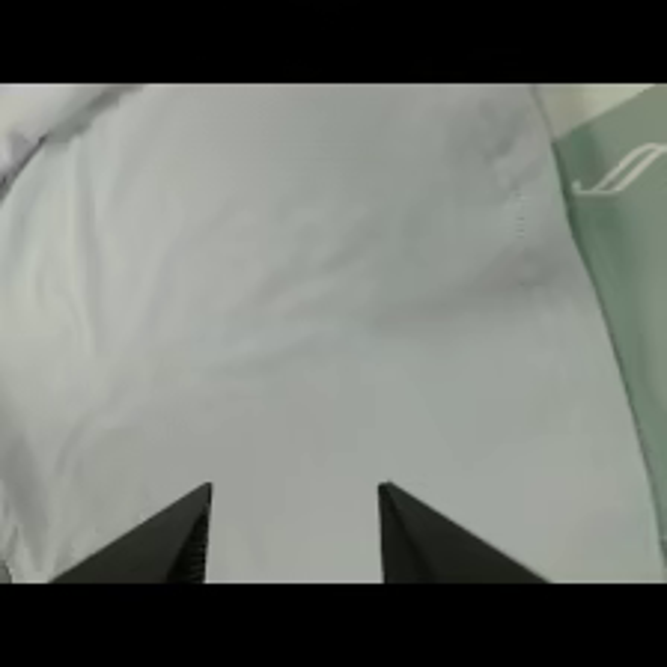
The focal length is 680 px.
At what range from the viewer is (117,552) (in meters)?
0.143

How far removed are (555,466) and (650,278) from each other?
2.98 inches

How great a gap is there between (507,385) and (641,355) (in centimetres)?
4.9

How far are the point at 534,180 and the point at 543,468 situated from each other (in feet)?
0.342

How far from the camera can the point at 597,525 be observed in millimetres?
245

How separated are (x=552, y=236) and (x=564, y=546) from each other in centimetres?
11.5

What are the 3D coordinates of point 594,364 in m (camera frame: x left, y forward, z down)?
(-0.102, 0.229, -0.002)

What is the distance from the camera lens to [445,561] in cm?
14.2

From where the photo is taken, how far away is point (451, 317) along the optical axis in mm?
265

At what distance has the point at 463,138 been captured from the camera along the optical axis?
0.245 m

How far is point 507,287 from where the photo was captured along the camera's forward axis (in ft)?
0.804

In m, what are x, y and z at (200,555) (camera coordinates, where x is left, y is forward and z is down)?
(0.023, 0.178, 0.048)

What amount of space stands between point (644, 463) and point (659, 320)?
4.9 centimetres

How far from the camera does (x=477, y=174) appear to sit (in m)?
0.244

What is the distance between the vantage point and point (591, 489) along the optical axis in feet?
0.797

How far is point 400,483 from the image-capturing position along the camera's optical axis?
0.306m

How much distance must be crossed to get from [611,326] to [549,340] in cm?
2.2

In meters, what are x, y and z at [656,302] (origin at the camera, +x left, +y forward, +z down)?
(-0.113, 0.211, -0.021)

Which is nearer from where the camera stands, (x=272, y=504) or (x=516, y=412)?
(x=516, y=412)

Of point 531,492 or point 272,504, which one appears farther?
point 272,504
